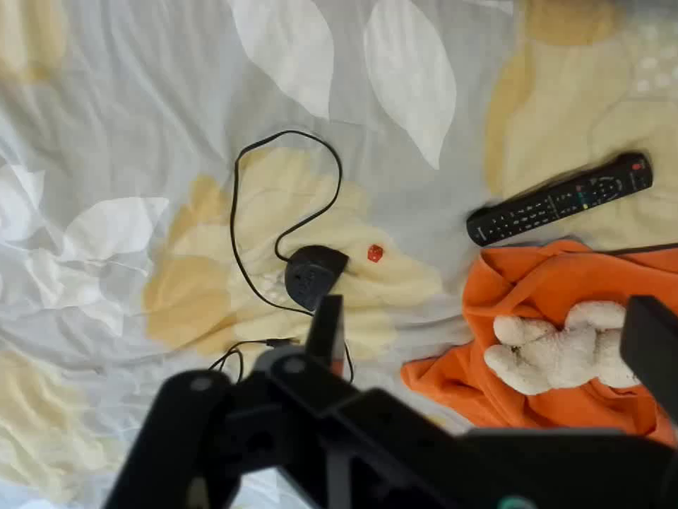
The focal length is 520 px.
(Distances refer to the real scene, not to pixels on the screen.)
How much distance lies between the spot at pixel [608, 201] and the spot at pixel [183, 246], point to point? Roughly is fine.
55 centimetres
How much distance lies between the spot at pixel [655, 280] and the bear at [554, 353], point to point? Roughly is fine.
15 centimetres
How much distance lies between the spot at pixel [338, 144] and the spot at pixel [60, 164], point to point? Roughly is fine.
37 centimetres
